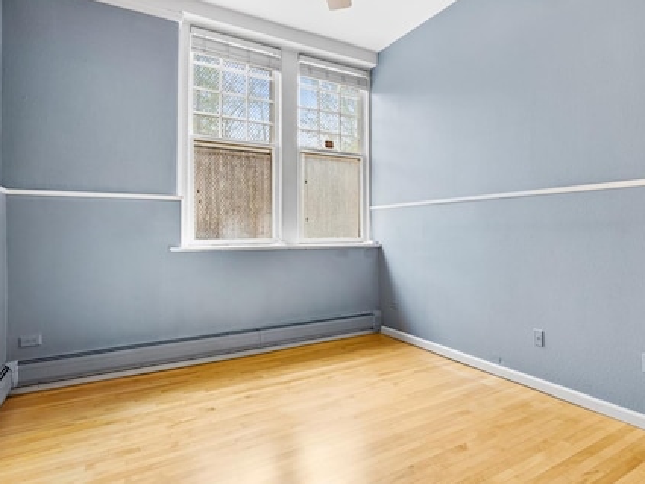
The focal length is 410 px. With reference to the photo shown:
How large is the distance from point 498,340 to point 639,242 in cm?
126

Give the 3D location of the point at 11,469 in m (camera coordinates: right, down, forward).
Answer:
(-1.40, 1.04, 2.17)

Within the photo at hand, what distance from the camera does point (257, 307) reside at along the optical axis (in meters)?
3.91

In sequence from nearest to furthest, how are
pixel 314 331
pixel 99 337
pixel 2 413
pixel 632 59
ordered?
1. pixel 632 59
2. pixel 2 413
3. pixel 99 337
4. pixel 314 331

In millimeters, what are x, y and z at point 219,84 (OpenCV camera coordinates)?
(-915, -1464, 3867)

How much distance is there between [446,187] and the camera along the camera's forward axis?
11.4 ft

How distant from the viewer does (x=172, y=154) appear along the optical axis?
3.64m

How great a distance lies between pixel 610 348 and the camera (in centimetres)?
224

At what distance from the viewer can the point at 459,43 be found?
3.29 metres

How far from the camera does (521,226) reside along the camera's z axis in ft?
9.13

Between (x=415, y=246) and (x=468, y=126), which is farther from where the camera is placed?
(x=415, y=246)

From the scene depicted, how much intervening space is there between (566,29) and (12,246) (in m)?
4.04

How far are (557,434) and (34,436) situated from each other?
2812 millimetres

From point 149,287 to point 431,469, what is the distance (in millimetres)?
2597

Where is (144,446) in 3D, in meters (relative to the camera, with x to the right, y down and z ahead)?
(-0.88, 1.04, 2.30)

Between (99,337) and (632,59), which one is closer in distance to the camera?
(632,59)

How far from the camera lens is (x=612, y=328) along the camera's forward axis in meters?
2.23

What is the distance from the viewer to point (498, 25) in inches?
115

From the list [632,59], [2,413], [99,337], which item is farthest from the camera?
[99,337]

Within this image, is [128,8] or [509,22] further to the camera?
[128,8]

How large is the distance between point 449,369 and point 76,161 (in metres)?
3.27

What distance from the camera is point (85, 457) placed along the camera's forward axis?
224 cm

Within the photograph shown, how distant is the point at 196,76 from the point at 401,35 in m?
2.02
